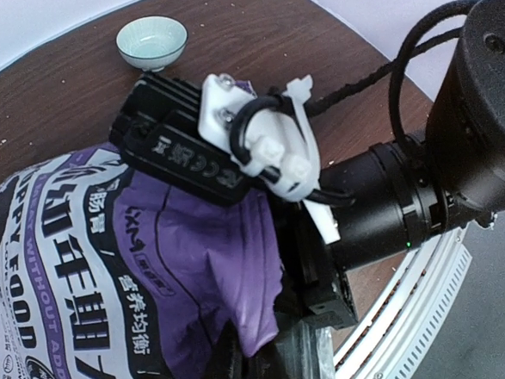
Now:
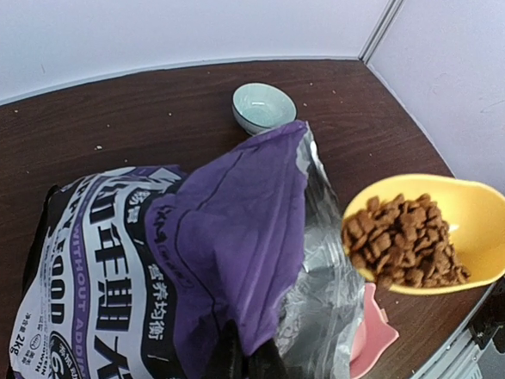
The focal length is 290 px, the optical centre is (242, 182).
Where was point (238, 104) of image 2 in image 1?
[125, 47]
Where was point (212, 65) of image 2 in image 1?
[98, 18]
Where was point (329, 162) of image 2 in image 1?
[240, 73]
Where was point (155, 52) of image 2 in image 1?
[37, 27]
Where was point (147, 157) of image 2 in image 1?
[50, 131]
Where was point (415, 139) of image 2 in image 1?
[335, 30]
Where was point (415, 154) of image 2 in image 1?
[336, 44]
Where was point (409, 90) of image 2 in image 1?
out of view
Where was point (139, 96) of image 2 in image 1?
[31, 76]
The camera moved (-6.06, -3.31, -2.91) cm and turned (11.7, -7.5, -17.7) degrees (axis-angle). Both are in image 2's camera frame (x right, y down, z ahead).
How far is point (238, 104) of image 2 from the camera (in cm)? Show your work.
Match in image 1: (125, 47)
Lens distortion: too large to triangulate
Estimated depth ~ 48.0 cm
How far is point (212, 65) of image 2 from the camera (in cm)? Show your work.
Match in image 1: (98, 18)
Lens distortion: too large to triangulate
Estimated depth ~ 60.1 cm
